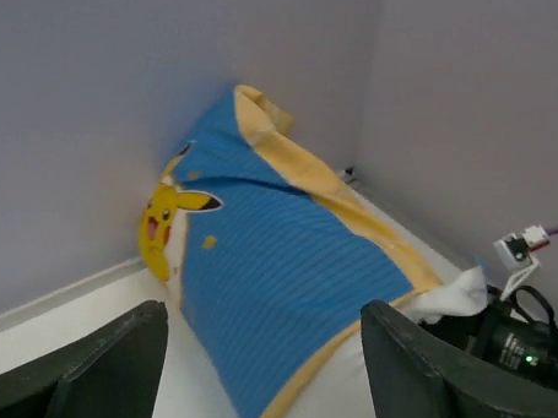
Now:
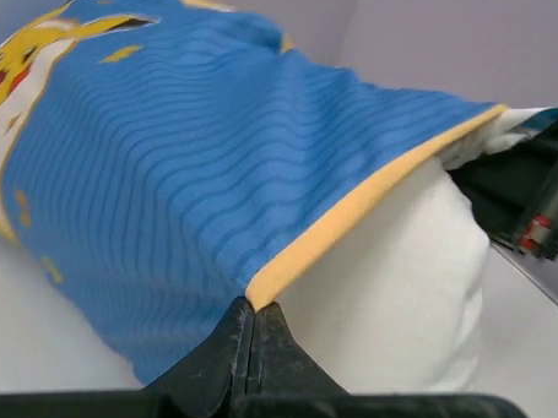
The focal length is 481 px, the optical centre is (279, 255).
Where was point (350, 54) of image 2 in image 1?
[365, 143]
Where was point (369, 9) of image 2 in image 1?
[373, 109]
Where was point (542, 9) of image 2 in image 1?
[495, 108]
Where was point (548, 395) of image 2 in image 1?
hidden
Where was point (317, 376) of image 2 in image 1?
on the gripper
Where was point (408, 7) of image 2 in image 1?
[401, 108]
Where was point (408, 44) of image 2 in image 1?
[406, 135]
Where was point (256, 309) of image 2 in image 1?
on the gripper
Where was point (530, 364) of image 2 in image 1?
hidden
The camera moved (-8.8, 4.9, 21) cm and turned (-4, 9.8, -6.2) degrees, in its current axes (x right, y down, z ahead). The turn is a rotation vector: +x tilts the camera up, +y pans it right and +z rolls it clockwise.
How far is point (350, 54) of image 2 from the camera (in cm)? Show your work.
Match in image 1: (365, 143)
Lens distortion: small
Without the rotation = (365, 143) rotated by (4, -9.8, 6.2) degrees = (296, 115)
Shift in y = 115 - 54 = 61 px
Pixels from centre = 115 - 255 = -140 px
Depth = (focal length · move down - pixels from centre · move ahead) / shift = (481 · 4.9 - (-140) · 21) / 61 = (2356.9 - (-2940)) / 61 = 5296.9 / 61 = 86.8 cm
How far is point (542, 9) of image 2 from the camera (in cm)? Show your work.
Match in image 1: (495, 108)
Lens distortion: small
Without the rotation = (495, 108) rotated by (4, -9.8, 6.2) degrees = (421, 100)
Shift in x = 421 - 542 = -121 px
Pixels from centre = 421 - 279 = 142 px
Depth = (focal length · move right - pixels from centre · move ahead) / shift = (481 · (-8.8) - 142 · 21) / (-121) = (-4232.8 - 2982) / (-121) = -7214.8 / (-121) = 59.6 cm
